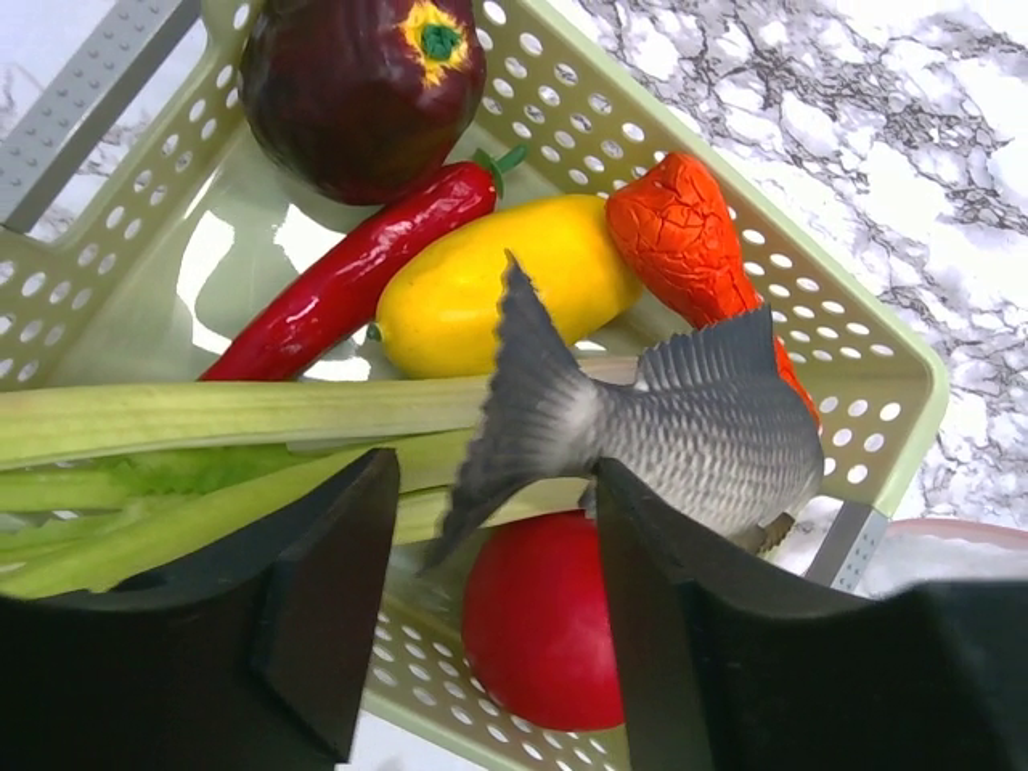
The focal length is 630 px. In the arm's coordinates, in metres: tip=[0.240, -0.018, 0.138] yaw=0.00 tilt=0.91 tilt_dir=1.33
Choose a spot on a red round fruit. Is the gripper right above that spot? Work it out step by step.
Red round fruit: pixel (537, 619)
Where the gripper would land: (491, 472)
Error right in the image ≈ 0.031 m
Error up in the image ≈ -0.058 m
Image right, in the arm's axes = (cos(yaw), sin(yaw)) = (cos(0.00), sin(0.00)) = (1.000, 0.000)
Image up, in the arm's axes = (-sin(yaw), cos(yaw)) = (0.000, 1.000)
Move = error right × image right + error up × image up = 0.031 × (1.000, 0.000) + (-0.058) × (0.000, 1.000) = (0.031, -0.058) m
Target = tip + move = (0.240, -0.018) + (0.031, -0.058) = (0.271, -0.076) m
Length of the move = √(0.031² + (-0.058)²) = 0.066 m
Lined up (within 0.02 m)? 0.066 ≥ 0.02, so no
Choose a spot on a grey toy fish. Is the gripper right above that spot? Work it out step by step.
Grey toy fish: pixel (709, 426)
Where the gripper would land: (491, 472)
Error right in the image ≈ 0.060 m
Error up in the image ≈ 0.009 m
Image right, in the arm's axes = (cos(yaw), sin(yaw)) = (cos(0.00), sin(0.00)) = (1.000, 0.000)
Image up, in the arm's axes = (-sin(yaw), cos(yaw)) = (0.000, 1.000)
Move = error right × image right + error up × image up = 0.060 × (1.000, 0.000) + 0.009 × (0.000, 1.000) = (0.060, 0.009) m
Target = tip + move = (0.240, -0.018) + (0.060, 0.009) = (0.300, -0.009) m
Length of the move = √(0.060² + 0.009²) = 0.061 m
Lined up (within 0.02 m)? 0.061 ≥ 0.02, so no
